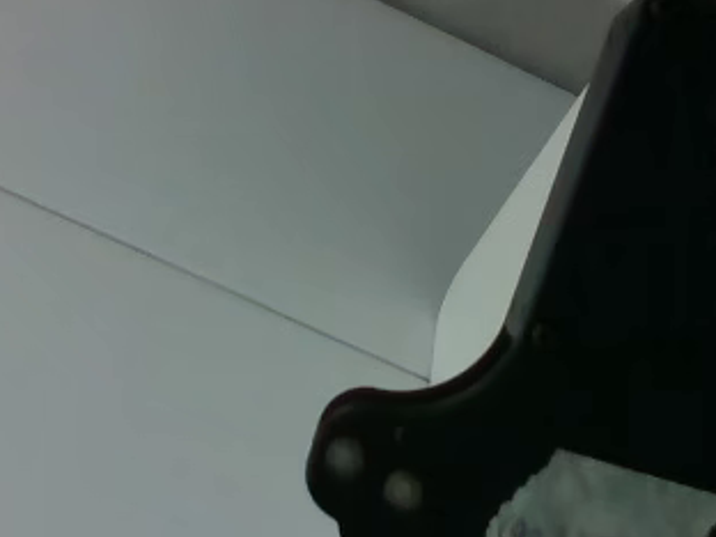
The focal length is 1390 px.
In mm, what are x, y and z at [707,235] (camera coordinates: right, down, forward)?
(44, -4, 181)

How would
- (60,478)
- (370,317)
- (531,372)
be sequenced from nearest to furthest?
(531,372) < (60,478) < (370,317)

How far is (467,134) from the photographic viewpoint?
0.887 meters

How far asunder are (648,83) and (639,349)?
1.32 inches

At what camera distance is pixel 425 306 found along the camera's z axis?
29.44 inches

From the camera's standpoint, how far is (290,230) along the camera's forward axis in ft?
2.424

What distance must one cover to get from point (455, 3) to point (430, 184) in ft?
0.569

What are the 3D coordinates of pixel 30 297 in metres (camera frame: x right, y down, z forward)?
(-0.146, 0.013, 0.617)

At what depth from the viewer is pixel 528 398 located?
182 millimetres

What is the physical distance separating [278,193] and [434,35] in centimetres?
24.8

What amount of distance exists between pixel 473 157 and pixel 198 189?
212 millimetres

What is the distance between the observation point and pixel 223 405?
62.8 centimetres

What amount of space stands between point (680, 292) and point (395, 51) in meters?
0.749

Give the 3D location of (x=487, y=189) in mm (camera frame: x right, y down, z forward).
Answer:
(77, -47, 854)

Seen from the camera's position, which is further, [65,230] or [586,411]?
[65,230]

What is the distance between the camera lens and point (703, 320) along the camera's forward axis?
0.181 m

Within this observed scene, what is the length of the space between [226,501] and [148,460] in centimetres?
3.8

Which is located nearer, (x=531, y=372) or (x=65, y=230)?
(x=531, y=372)

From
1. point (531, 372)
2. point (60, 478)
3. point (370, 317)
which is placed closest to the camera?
point (531, 372)

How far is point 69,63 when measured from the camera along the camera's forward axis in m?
0.748

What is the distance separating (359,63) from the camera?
0.886 m

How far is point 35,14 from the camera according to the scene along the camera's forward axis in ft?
2.500

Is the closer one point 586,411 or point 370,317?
point 586,411
